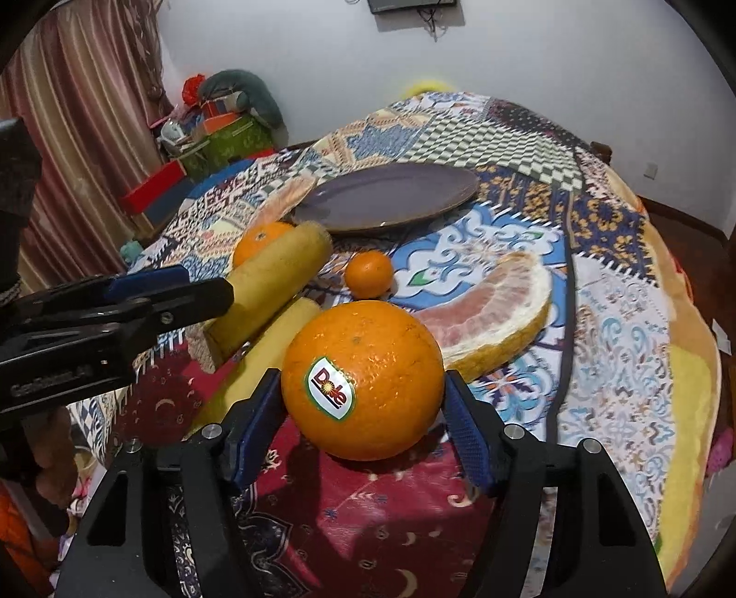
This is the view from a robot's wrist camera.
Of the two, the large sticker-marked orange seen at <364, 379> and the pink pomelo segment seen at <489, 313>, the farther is the pink pomelo segment.
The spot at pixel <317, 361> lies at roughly 92 mm from the camera.
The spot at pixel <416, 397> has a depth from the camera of 89 mm.
